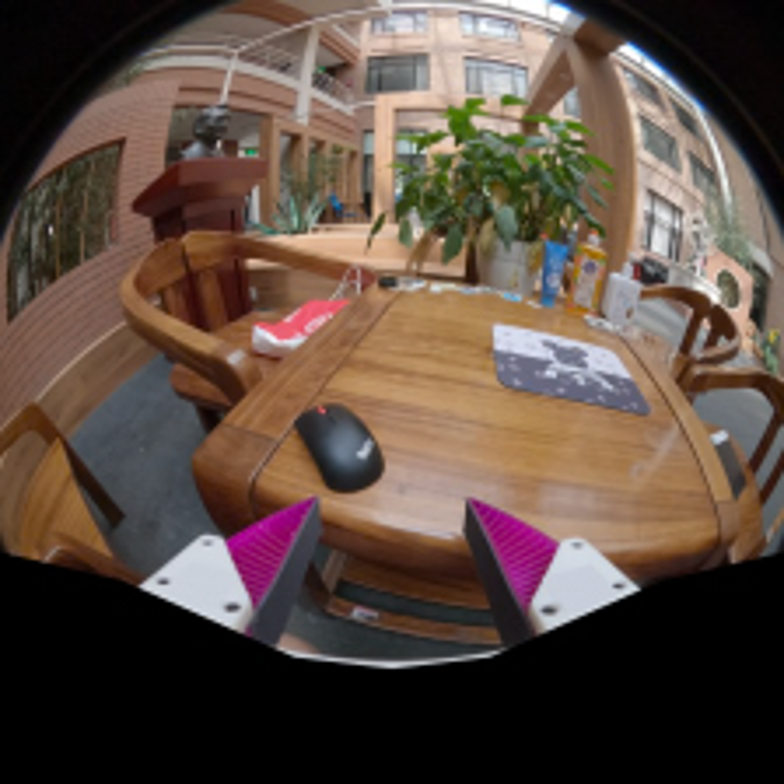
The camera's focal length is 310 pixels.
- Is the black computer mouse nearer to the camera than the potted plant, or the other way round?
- The black computer mouse.
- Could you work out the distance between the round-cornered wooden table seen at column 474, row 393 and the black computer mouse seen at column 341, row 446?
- ~18.0 cm.
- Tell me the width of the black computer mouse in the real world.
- ~5.0 cm.
